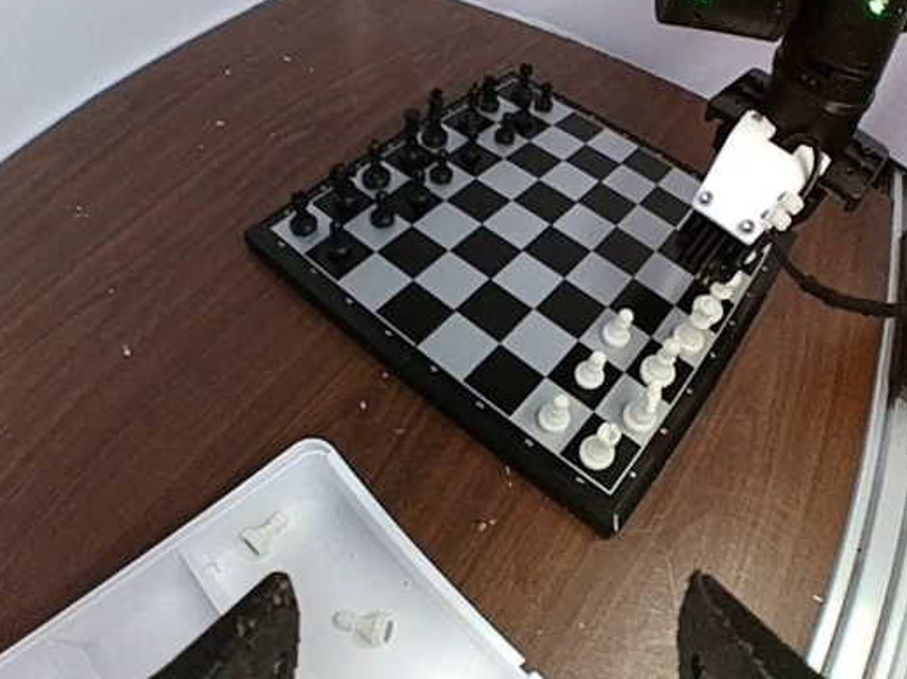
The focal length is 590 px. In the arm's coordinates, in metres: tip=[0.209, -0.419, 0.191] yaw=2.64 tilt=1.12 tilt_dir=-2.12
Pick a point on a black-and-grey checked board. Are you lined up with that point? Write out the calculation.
Black-and-grey checked board: at (452, 244)
Spot straight below the gripper: (450, 673)
Gap right in the image ≈ -0.009 m
Gap up in the image ≈ 0.241 m
Image right, in the arm's axes = (cos(yaw), sin(yaw)) = (cos(2.64), sin(2.64)) = (-0.877, 0.481)
Image up, in the arm's axes = (-sin(yaw), cos(yaw)) = (-0.481, -0.877)
Move = gap right * image right + gap up * image up = -0.009 * (-0.877, 0.481) + 0.241 * (-0.481, -0.877) = (-0.108, -0.216) m
New position = tip + move = (0.209, -0.419) + (-0.108, -0.216) = (0.101, -0.635) m
Distance to move = sqrt((-0.108)^2 + (-0.216)^2) = 0.241 m
Lined up (within 0.02 m)? 0.241 >= 0.02, so no
